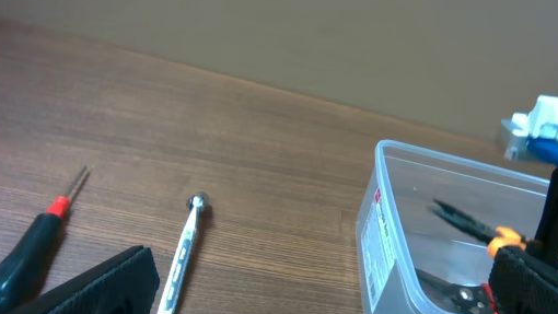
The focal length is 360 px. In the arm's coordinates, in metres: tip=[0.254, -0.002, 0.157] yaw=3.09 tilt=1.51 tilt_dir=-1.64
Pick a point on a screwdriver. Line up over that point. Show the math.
Screwdriver: pixel (13, 279)
Where the gripper would land: below the image
Gap right in the image ≈ -0.154 m
Gap up in the image ≈ 0.080 m
Image right, in the arm's axes = (cos(yaw), sin(yaw)) = (cos(3.09), sin(3.09)) = (-0.999, 0.052)
Image up, in the arm's axes = (-sin(yaw), cos(yaw)) = (-0.052, -0.999)
Move = gap right * image right + gap up * image up = -0.154 * (-0.999, 0.052) + 0.080 * (-0.052, -0.999) = (0.150, -0.088) m
Goal = tip + move = (0.254, -0.002) + (0.150, -0.088) = (0.404, -0.090) m
Distance to move = sqrt(0.150^2 + (-0.088)^2) = 0.174 m
Lined up before the move (within 0.02 m)? 0.174 >= 0.02, so no
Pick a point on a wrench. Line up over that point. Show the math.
Wrench: pixel (198, 200)
Where the gripper would land: below the image
Gap right in the image ≈ -0.072 m
Gap up in the image ≈ 0.179 m
Image right, in the arm's axes = (cos(yaw), sin(yaw)) = (cos(3.09), sin(3.09)) = (-0.999, 0.052)
Image up, in the arm's axes = (-sin(yaw), cos(yaw)) = (-0.052, -0.999)
Move = gap right * image right + gap up * image up = -0.072 * (-0.999, 0.052) + 0.179 * (-0.052, -0.999) = (0.063, -0.183) m
Goal = tip + move = (0.254, -0.002) + (0.063, -0.183) = (0.317, -0.185) m
Distance to move = sqrt(0.063^2 + (-0.183)^2) = 0.194 m
Lined up before the move (within 0.02 m)? 0.194 >= 0.02, so no
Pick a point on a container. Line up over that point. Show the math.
Container: pixel (443, 253)
Where the gripper would land: below the image
Gap right in the image ≈ 0.179 m
Gap up in the image ≈ 0.198 m
Image right, in the arm's axes = (cos(yaw), sin(yaw)) = (cos(3.09), sin(3.09)) = (-0.999, 0.052)
Image up, in the arm's axes = (-sin(yaw), cos(yaw)) = (-0.052, -0.999)
Move = gap right * image right + gap up * image up = 0.179 * (-0.999, 0.052) + 0.198 * (-0.052, -0.999) = (-0.189, -0.188) m
Goal = tip + move = (0.254, -0.002) + (-0.189, -0.188) = (0.065, -0.190) m
Distance to move = sqrt((-0.189)^2 + (-0.188)^2) = 0.267 m
Lined up before the move (within 0.02 m)? 0.267 >= 0.02, so no
